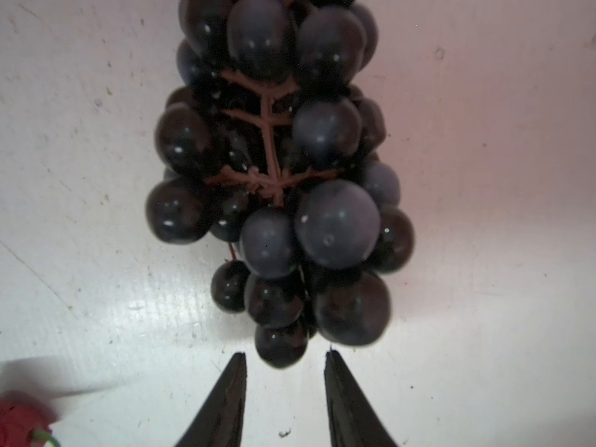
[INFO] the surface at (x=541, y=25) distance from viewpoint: 11.8 cm
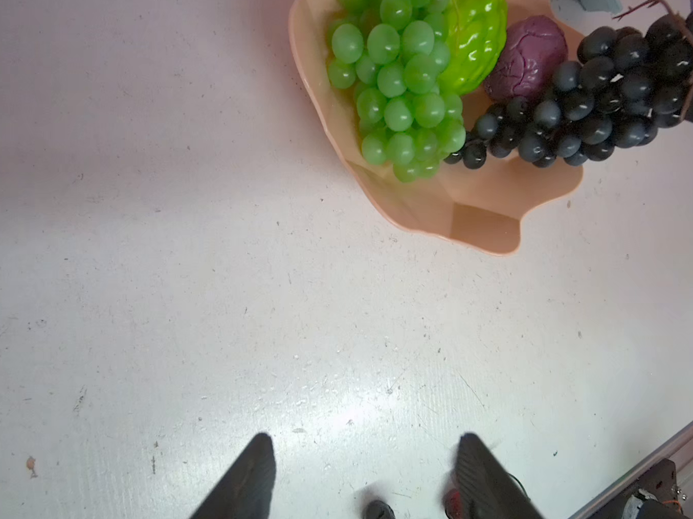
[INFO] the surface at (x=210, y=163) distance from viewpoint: 22.1 cm
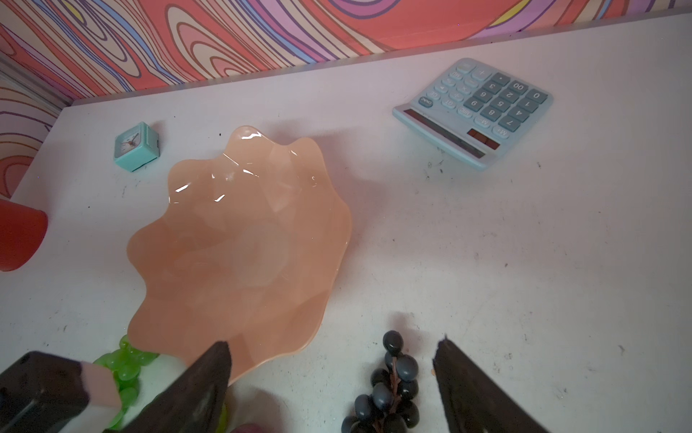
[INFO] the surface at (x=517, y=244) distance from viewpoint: 23.8 cm
